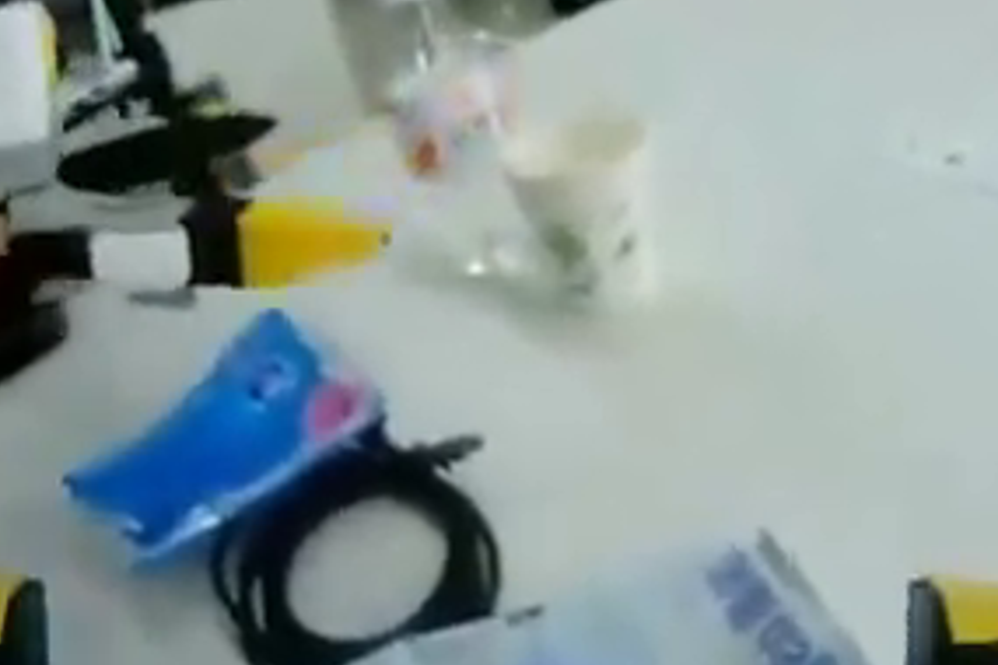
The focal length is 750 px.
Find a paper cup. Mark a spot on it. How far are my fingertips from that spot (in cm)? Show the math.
Where the fingertips would meet: at (532, 569), depth ≈ 12.8 cm
Paper cup: at (576, 173), depth ≈ 31.8 cm
Ahead = object depth − fingertip depth = 31.8 − 12.8 = 19.0 cm
Right of the fingertips ≈ 3.4 cm
Down from the fingertips ≈ -9.6 cm
Total distance = √(ahead² + right² + down²) = √(19.0² + 3.4² + (-9.6)²) = 21.6 cm
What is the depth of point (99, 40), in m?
0.597
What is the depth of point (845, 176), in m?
0.396
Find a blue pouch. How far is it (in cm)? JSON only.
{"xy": [281, 404], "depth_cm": 32.1}
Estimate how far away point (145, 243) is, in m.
0.233
